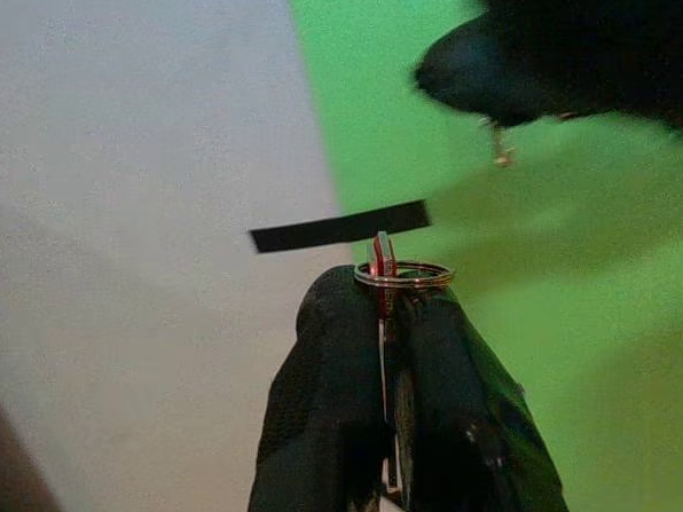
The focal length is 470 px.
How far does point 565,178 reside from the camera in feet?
0.813

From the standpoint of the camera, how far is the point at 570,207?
25.4 cm

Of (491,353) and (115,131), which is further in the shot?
(115,131)

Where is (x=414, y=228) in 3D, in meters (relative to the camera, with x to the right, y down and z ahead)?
(0.044, -0.016, 0.281)

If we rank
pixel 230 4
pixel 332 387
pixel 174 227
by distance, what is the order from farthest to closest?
1. pixel 174 227
2. pixel 230 4
3. pixel 332 387

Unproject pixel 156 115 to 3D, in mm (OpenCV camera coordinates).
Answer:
(-113, -86, 286)

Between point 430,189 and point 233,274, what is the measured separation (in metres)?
0.145

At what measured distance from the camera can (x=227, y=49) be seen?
262 mm

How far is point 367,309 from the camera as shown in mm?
78

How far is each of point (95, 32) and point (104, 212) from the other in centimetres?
11.4

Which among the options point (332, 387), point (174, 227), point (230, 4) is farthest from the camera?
point (174, 227)

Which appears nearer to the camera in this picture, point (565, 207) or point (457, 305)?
point (457, 305)

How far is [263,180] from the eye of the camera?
29.0cm

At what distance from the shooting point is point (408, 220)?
28.0 centimetres

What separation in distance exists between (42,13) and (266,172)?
15.8cm

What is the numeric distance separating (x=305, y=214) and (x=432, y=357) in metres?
0.234

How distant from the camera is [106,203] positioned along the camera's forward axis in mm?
318

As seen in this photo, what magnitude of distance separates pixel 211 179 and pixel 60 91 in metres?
0.108

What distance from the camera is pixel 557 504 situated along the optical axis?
62 millimetres

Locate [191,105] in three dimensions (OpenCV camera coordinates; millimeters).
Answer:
(-89, -90, 279)

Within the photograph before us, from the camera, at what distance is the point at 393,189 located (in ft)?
0.900

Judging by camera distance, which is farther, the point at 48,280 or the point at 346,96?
the point at 48,280

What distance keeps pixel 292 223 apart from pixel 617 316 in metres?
0.203
